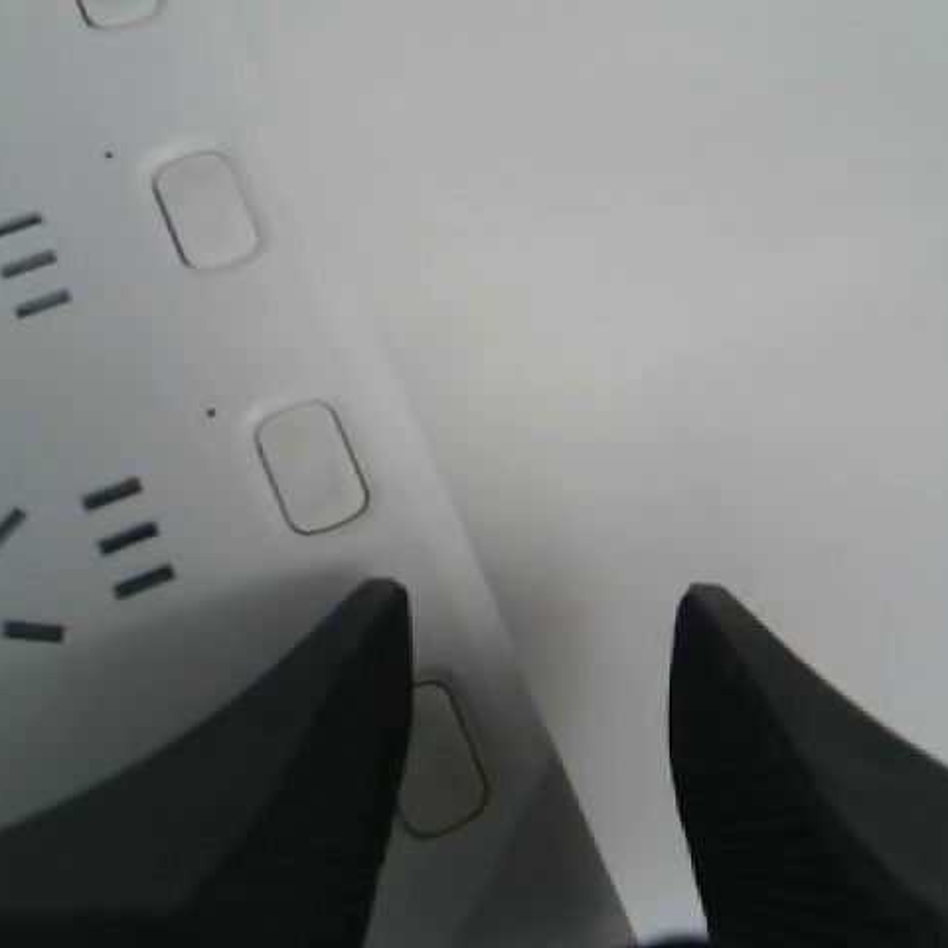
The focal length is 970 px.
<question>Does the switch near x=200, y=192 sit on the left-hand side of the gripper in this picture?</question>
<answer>Yep</answer>
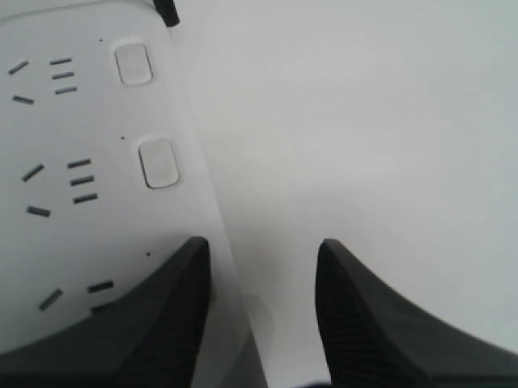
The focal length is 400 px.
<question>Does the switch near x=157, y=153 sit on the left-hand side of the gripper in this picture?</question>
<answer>Yep</answer>
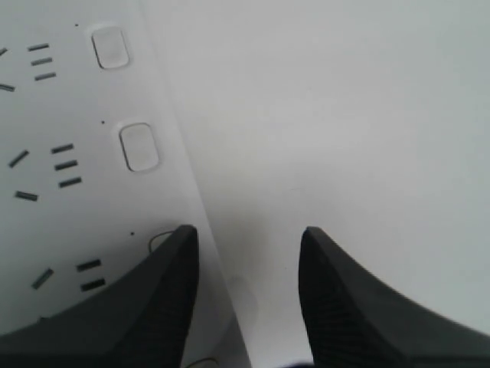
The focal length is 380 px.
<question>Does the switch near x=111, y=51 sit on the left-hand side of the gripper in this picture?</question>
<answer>Yep</answer>
